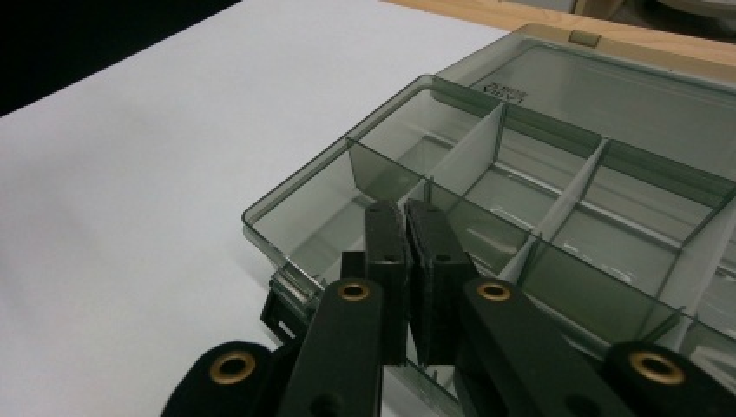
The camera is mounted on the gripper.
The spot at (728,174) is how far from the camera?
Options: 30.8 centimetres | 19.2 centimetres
19.2 centimetres
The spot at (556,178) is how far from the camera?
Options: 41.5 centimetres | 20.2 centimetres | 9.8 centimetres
20.2 centimetres
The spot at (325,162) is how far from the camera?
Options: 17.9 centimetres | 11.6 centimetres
17.9 centimetres
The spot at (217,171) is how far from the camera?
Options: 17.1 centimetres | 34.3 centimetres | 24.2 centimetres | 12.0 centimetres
24.2 centimetres
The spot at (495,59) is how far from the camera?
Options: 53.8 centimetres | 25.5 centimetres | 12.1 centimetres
25.5 centimetres
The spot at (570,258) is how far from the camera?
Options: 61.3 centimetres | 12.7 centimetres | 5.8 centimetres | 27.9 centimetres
12.7 centimetres
